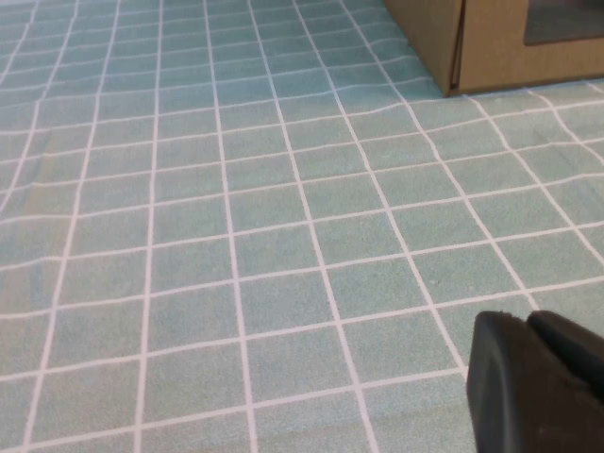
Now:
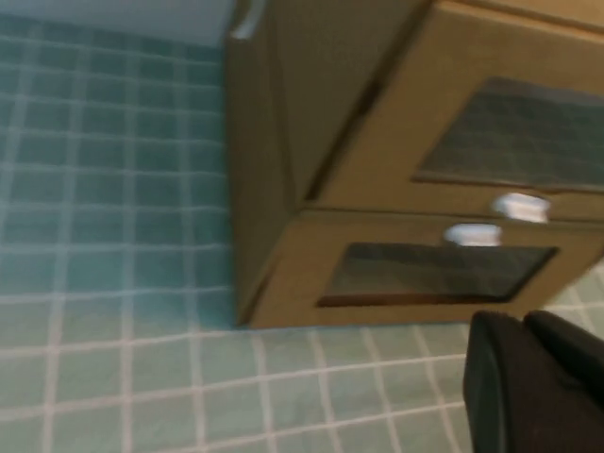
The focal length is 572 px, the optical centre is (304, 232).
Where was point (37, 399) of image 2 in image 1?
[276, 151]
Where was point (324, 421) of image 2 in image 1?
[570, 140]
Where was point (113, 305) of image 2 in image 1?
[326, 95]
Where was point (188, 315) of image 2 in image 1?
[397, 93]
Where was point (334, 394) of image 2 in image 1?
[573, 121]
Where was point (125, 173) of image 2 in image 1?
[313, 27]
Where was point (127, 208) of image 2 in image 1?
[321, 44]
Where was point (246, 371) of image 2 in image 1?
[469, 117]
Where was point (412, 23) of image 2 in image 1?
out of view
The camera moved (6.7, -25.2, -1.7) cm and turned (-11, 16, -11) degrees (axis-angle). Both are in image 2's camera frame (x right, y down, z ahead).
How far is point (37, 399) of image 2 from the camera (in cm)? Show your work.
Match in image 1: (276, 151)
Lens distortion: small
With the camera's turn undone = (276, 151) rotated by (11, -16, 11) degrees = (134, 6)
Disparity in y = 6 - 399 = -393 px
Pixels from centre = 6 - 232 = -226 px
Depth = (focal length * move down - pixels from centre * move ahead) / disparity = (572 * (-25.2) - (-226) * (-1.7)) / (-393) = (-14414.4 - 384.2) / (-393) = -14798.6 / (-393) = 37.7 cm
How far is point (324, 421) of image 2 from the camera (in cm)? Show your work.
Match in image 1: (570, 140)
Lens distortion: small
With the camera's turn undone = (570, 140) rotated by (11, -16, 11) degrees = (423, 72)
Disparity in y = 72 - 421 = -349 px
Pixels from centre = 72 - 232 = -160 px
Depth = (focal length * move down - pixels from centre * move ahead) / disparity = (572 * (-25.2) - (-160) * (-1.7)) / (-349) = (-14414.4 - 272) / (-349) = -14686.4 / (-349) = 42.1 cm
